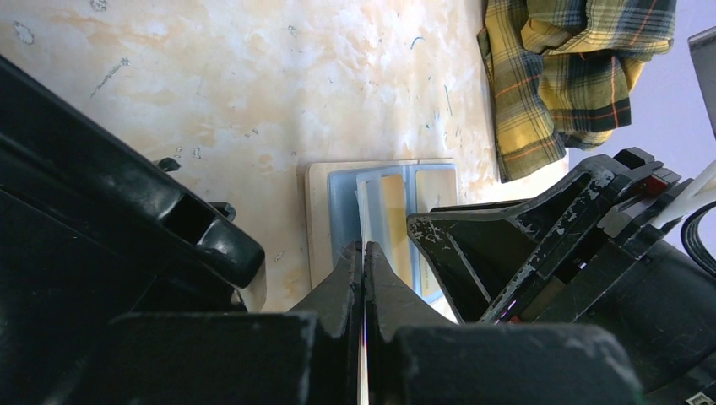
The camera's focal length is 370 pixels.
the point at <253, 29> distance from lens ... 160 millimetres
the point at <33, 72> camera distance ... 107 millimetres
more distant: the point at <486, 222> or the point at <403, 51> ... the point at <403, 51>
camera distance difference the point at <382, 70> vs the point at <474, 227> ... 41 millimetres
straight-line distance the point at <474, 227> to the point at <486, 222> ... 8 millimetres
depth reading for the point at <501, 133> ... 337 millimetres
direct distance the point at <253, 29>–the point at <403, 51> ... 113 millimetres
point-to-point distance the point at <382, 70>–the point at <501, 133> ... 162 millimetres
